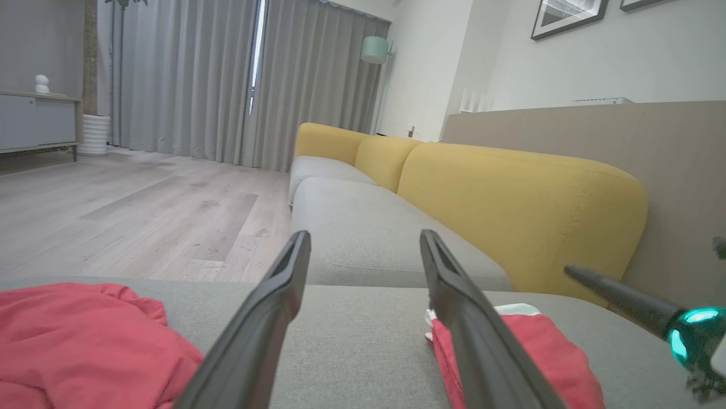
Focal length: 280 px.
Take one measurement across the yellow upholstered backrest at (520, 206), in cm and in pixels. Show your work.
True size ~ 39.5 cm
Edges: (509, 275), (530, 152)
Size in pixels = sqrt((530 - 509)**2 + (275 - 152)**2) = 125 px
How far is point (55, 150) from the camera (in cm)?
221.8
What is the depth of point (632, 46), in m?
1.074
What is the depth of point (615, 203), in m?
0.685
